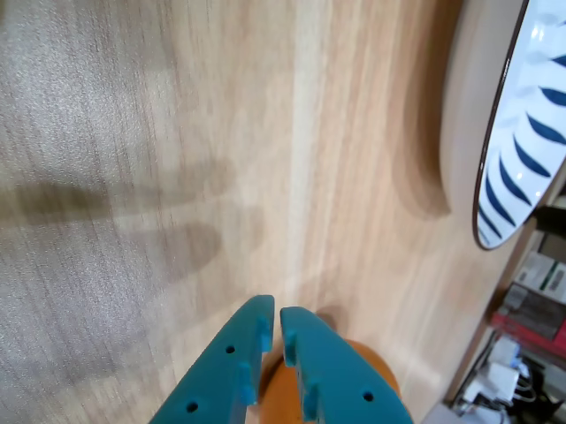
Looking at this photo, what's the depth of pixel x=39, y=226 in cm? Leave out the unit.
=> 9.7
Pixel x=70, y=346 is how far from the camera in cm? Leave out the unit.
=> 11.8
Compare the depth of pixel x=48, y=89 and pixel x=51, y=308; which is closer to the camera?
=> pixel x=48, y=89
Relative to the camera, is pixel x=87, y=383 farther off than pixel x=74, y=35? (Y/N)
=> Y
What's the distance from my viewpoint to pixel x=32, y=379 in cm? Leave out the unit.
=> 11.4
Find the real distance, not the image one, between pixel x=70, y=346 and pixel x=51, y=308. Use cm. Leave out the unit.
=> 1.9
